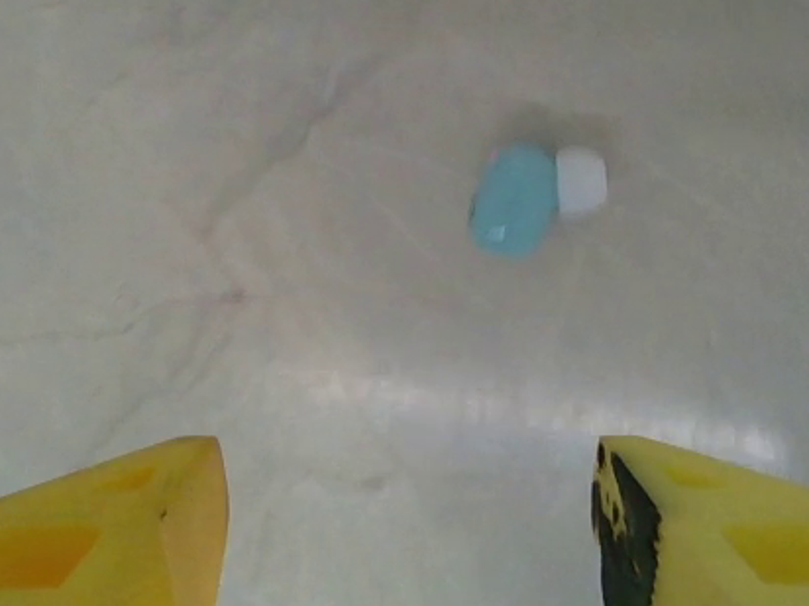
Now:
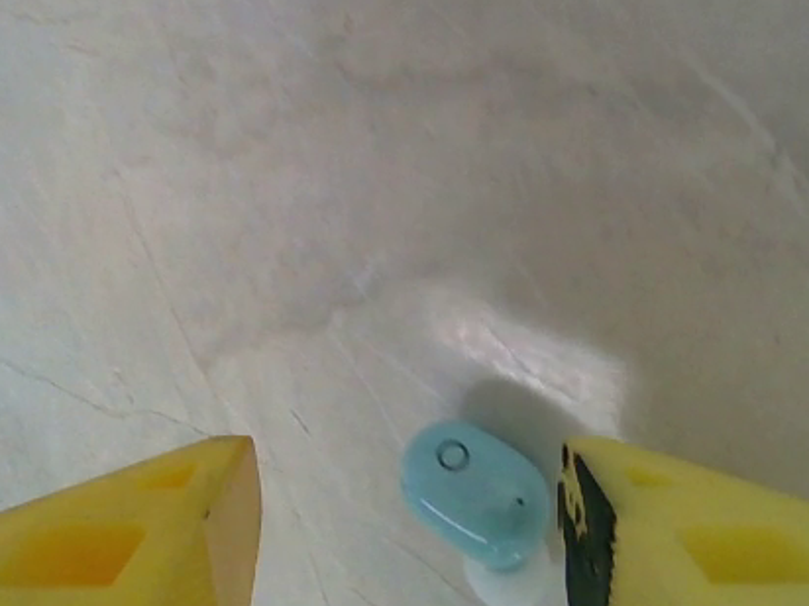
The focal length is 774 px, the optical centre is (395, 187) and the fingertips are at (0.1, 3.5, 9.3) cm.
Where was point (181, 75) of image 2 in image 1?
out of view
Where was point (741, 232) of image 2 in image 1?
out of view
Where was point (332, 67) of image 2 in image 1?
out of view
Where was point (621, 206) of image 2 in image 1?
out of view
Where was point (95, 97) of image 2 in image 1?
[65, 41]
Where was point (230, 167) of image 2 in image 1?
[200, 49]
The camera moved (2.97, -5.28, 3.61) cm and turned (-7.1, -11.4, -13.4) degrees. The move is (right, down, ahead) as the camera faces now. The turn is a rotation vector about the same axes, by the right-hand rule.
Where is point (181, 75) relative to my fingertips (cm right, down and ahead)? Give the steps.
Same point in image 1: out of view, so can't triangulate
Estimated depth ≈ 13.4 cm
Right of the camera = (x - centre x) · depth / focal length = (181 - 395) · 13.4 / 774 = -3.7 cm
Down from the camera = (y - centre y) · depth / focal length = (75 - 187) · 13.4 / 774 = -1.9 cm
From the fingertips = (right, down, depth) - fingertips = (-3.7, -1.9, 13.4) - (0.1, 3.5, 9.3) = (-3.8, -5.4, 4.1) cm
If I closed now, would that point be between the fingertips? no
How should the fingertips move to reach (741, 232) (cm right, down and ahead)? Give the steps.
Same point in image 1: out of view, so can't triangulate
Estimated depth ≈ 8.4 cm
Right of the camera = (x - centre x) · depth / focal length = (741 - 395) · 8.4 / 774 = 3.8 cm
Down from the camera = (y - centre y) · depth / focal length = (232 - 187) · 8.4 / 774 = 0.5 cm
From the fingertips = (right, down, depth) - fingertips = (3.8, 0.5, 8.4) - (0.1, 3.5, 9.3) = (3.7, -3.0, -0.9) cm
If I closed now, would that point be between the fingertips? no
